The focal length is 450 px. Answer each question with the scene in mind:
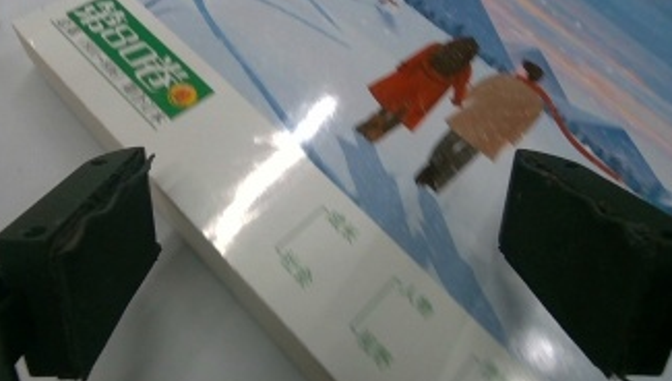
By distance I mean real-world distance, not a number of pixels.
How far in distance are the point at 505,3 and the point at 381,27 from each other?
5.0 cm

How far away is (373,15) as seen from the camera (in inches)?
5.79

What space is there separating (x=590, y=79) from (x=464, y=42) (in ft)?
0.141

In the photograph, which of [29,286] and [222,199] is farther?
[222,199]

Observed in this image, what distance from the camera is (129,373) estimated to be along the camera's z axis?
101mm

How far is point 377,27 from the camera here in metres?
0.145

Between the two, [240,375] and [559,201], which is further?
[240,375]

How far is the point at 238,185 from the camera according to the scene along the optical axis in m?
0.111

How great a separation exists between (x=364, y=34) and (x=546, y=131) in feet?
0.206

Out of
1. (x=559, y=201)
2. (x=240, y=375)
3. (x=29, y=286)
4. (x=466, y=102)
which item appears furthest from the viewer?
(x=466, y=102)

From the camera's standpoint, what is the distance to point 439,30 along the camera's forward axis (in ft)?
0.491

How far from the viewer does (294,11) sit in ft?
0.464

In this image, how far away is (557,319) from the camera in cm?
8.8

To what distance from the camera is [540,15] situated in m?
0.162

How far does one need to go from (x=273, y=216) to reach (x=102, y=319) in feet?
0.154

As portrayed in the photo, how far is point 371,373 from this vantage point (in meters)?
0.098

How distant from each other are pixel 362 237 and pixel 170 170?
0.166ft

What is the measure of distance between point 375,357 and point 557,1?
0.143 m

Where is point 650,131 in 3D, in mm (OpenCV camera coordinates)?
(97, -18, 146)

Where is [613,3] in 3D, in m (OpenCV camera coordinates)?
(0.101, -0.069, 0.171)

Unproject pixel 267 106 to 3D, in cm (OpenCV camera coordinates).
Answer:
(-1.9, -2.3, 12.4)

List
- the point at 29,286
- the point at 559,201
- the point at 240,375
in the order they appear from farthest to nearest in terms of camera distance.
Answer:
the point at 240,375 > the point at 559,201 > the point at 29,286
